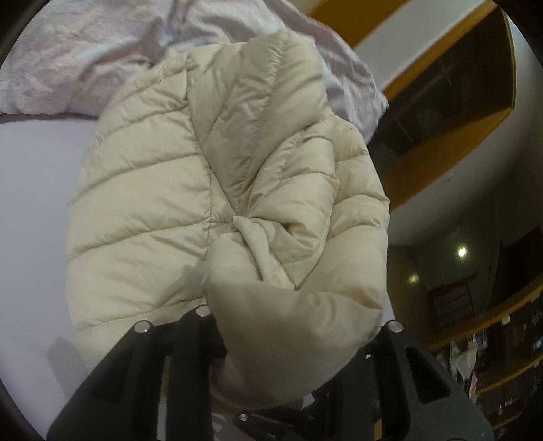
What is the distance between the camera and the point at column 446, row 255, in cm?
The distance from the camera to the point at column 446, row 255 is 250.8 cm.
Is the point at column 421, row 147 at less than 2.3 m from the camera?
Yep
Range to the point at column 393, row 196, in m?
From the lens, the point at column 393, row 196 is about 1.401 m away.
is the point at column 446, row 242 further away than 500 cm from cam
Nope
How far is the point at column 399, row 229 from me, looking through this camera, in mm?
The estimated depth of the point at column 399, row 229 from the camera is 1819 mm.
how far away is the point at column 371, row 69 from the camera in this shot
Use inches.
Measured from the camera, the point at column 371, row 69 is 17.9 in away.
